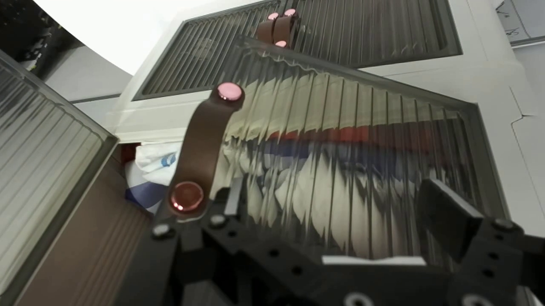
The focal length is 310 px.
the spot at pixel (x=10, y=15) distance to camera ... 61.3 in.
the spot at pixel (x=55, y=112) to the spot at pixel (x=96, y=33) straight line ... 16.4 in.
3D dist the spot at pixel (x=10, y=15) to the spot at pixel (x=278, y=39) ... 72.3 in.
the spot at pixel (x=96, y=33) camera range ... 26.7 in.
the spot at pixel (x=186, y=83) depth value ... 16.5 in.
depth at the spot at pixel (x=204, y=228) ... 4.5 in.
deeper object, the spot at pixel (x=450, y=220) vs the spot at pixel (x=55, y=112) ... The spot at pixel (x=55, y=112).
